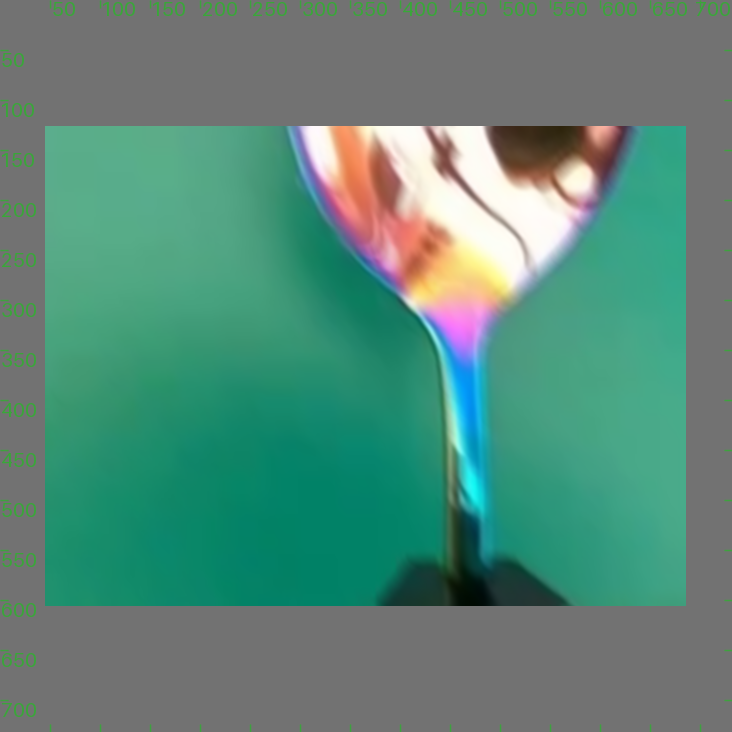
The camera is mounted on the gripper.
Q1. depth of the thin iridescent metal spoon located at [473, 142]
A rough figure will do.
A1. Along the camera's viewing axis, the thin iridescent metal spoon located at [473, 142] is 101 mm out.

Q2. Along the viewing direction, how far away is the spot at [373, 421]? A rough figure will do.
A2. The spot at [373, 421] appears at a camera distance of 121 mm.

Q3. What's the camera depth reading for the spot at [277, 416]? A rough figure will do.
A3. The spot at [277, 416] appears at a camera distance of 119 mm.

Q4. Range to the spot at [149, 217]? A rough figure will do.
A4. The camera's distance to the spot at [149, 217] comes out to 117 mm.

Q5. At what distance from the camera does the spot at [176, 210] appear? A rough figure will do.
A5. The distance from the camera to the spot at [176, 210] is 118 mm.

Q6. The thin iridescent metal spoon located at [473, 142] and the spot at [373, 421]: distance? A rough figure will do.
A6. The distance of the thin iridescent metal spoon located at [473, 142] from the spot at [373, 421] is about 42 mm.

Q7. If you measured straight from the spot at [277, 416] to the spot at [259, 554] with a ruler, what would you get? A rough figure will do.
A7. The direct distance between the spot at [277, 416] and the spot at [259, 554] works out to 21 mm.

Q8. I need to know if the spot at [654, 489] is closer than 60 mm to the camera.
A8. No.

